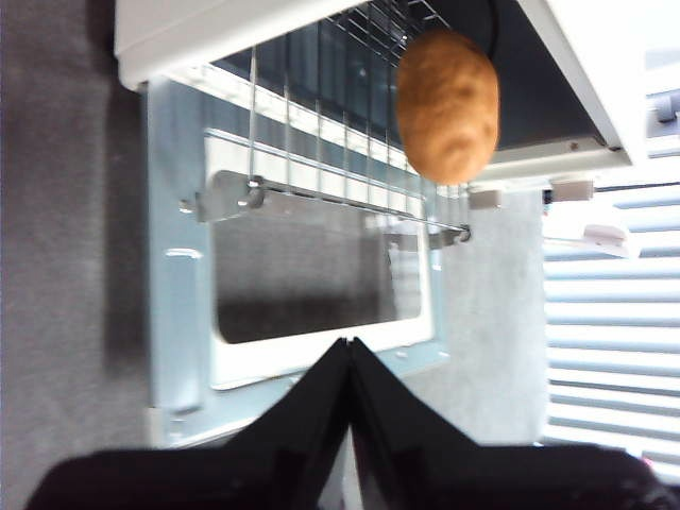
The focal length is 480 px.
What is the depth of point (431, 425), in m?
0.08
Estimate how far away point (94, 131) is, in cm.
23.4
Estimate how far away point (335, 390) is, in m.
0.10
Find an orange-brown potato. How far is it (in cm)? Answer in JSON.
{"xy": [448, 104], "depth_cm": 26.2}
